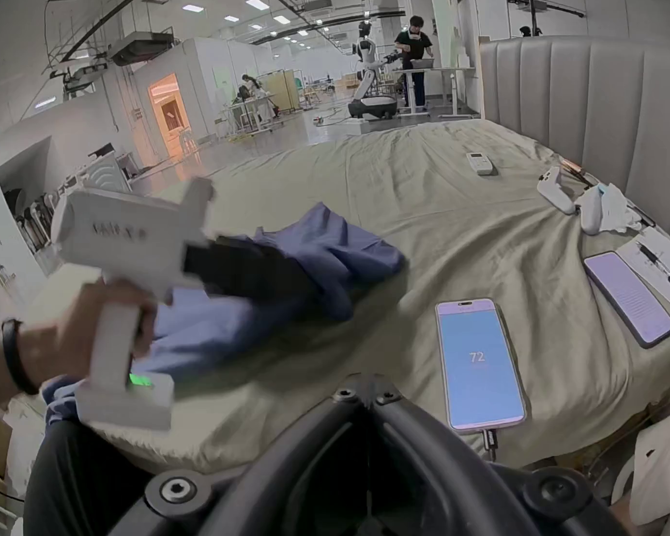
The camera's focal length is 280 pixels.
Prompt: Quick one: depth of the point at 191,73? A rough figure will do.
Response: About 5.3 m.

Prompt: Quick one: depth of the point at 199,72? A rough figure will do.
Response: About 5.3 m.

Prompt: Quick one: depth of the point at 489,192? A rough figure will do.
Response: About 0.5 m.

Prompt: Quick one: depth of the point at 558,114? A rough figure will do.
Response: About 0.5 m.

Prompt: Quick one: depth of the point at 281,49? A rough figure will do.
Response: About 5.6 m.

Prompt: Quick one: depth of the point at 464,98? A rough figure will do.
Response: About 3.5 m.

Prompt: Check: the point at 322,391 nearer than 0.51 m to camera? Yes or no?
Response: Yes.

